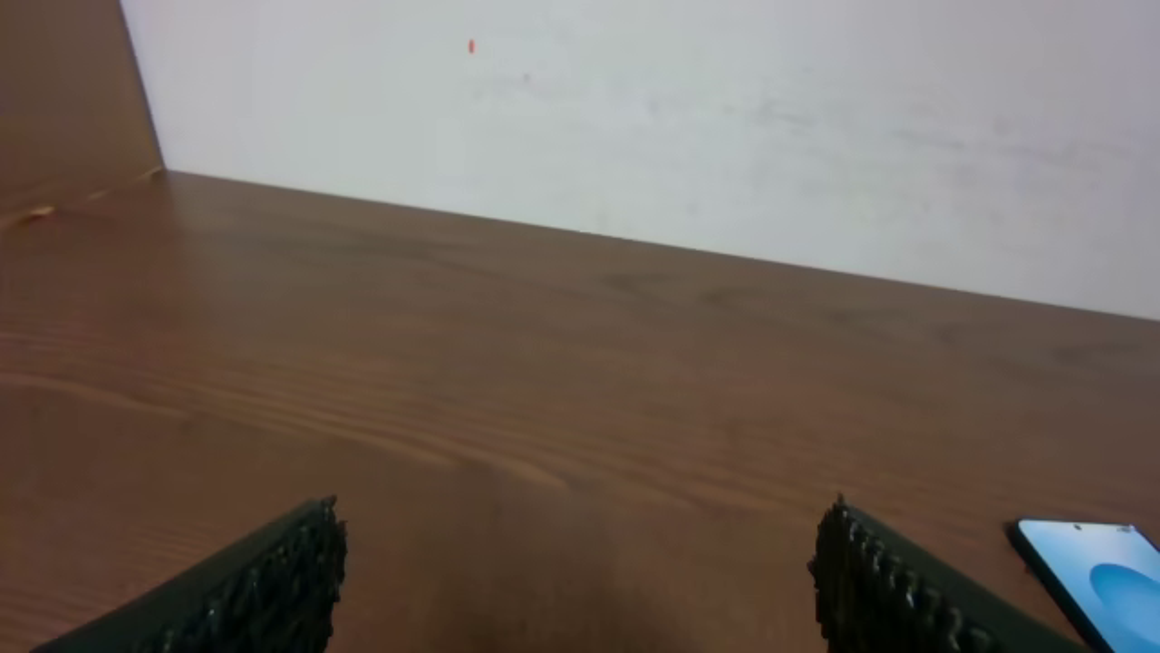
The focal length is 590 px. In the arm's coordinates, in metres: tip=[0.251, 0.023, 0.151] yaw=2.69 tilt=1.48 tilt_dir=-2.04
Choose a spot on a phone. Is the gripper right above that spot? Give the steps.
Phone: pixel (1093, 561)
Spot straight below the gripper: below the image
Gap right in the image ≈ 0.283 m
Gap up in the image ≈ 0.131 m
Image right, in the arm's axes = (cos(yaw), sin(yaw)) = (cos(2.69), sin(2.69)) = (-0.900, 0.436)
Image up, in the arm's axes = (-sin(yaw), cos(yaw)) = (-0.436, -0.900)
Move = gap right * image right + gap up * image up = 0.283 * (-0.900, 0.436) + 0.131 * (-0.436, -0.900) = (-0.312, 0.005) m
Goal = tip + move = (0.251, 0.023) + (-0.312, 0.005) = (-0.061, 0.028) m
Distance to move = sqrt((-0.312)^2 + 0.005^2) = 0.312 m
Lined up (within 0.02 m)? 0.312 >= 0.02, so no
